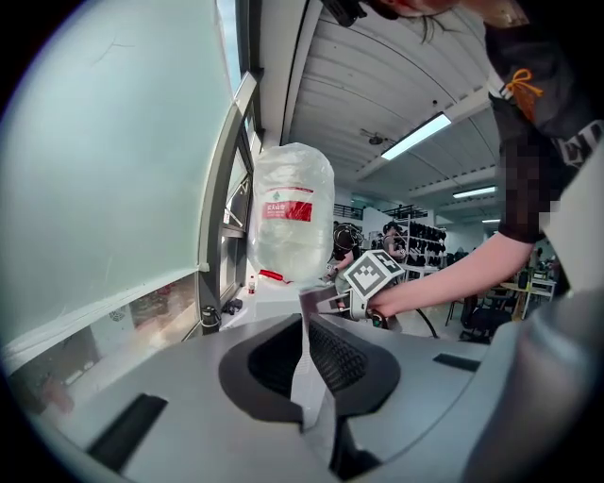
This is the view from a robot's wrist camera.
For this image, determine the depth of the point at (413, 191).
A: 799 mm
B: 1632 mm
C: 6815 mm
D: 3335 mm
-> D
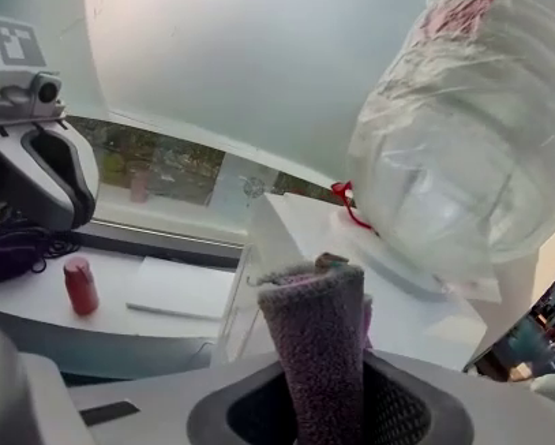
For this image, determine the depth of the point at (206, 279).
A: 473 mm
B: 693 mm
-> B
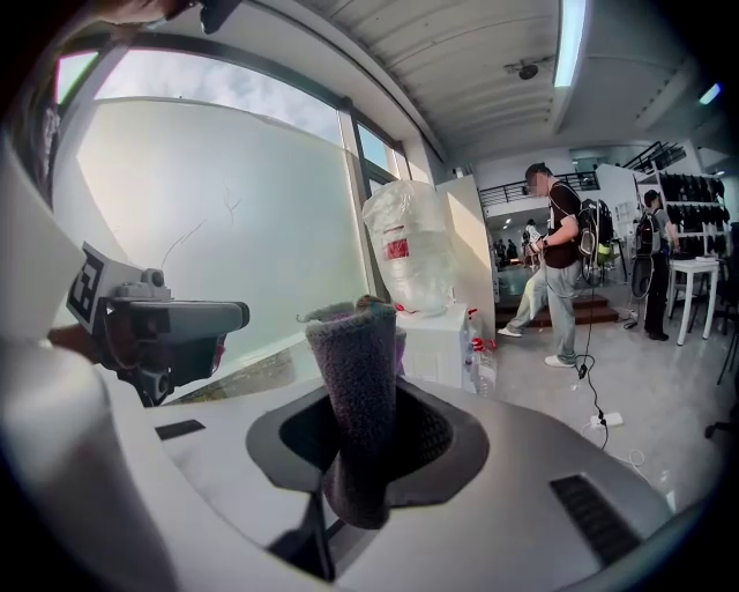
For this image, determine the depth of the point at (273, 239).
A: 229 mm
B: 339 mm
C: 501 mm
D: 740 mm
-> D
